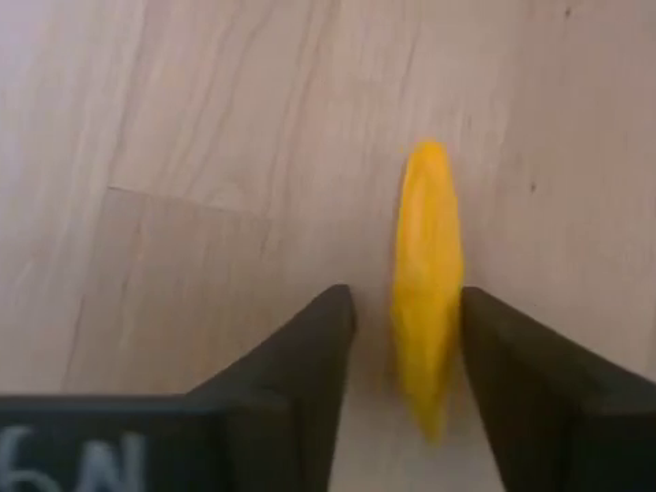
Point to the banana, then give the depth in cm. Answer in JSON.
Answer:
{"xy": [427, 279], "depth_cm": 9.6}

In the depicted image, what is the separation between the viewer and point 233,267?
0.104 m

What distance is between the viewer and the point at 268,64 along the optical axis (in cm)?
10.7

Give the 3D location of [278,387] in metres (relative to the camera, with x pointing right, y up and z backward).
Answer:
(-0.007, -0.019, -0.061)

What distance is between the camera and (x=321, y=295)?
0.325ft

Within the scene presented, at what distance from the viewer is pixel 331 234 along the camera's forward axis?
10.4 centimetres

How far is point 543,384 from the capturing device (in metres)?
0.067

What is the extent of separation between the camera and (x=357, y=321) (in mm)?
99

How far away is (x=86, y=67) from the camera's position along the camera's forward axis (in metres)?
0.107

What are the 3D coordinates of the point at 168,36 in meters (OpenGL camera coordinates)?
(-0.038, 0.050, -0.107)

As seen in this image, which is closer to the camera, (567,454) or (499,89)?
(567,454)

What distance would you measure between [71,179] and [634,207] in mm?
135

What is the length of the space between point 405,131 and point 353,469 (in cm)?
7.9

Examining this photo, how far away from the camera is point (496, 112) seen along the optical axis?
0.107 meters

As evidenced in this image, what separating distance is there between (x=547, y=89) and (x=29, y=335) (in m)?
0.135

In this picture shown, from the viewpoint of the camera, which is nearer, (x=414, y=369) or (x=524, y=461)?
(x=524, y=461)

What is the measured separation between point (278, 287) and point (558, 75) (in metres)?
0.087
